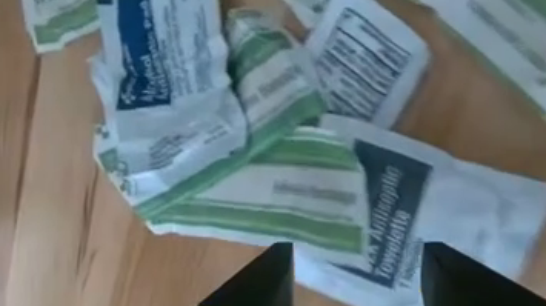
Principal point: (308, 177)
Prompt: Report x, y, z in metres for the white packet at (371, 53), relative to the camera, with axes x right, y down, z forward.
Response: 0.013, -0.030, 0.123

